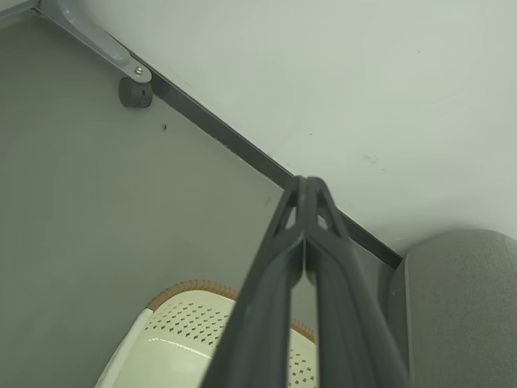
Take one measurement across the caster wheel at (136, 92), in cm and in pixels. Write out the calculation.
Physical span ≈ 6.0 cm
Edge pixels: (118, 92), (152, 92)
Span in pixels = 152 - 118 = 34 px
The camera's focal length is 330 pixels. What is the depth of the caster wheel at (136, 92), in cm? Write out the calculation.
Depth = focal length · physical span / span in pixels = 330 · 6.0 / 34 = 58.2 cm
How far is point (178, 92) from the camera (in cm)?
66.2
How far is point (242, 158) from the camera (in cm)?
73.6
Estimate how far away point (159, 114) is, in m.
0.654
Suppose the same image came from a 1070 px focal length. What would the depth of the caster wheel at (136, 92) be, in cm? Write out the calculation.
Depth = focal length · physical span / span in pixels = 1070 · 6.0 / 34 = 188.8 cm
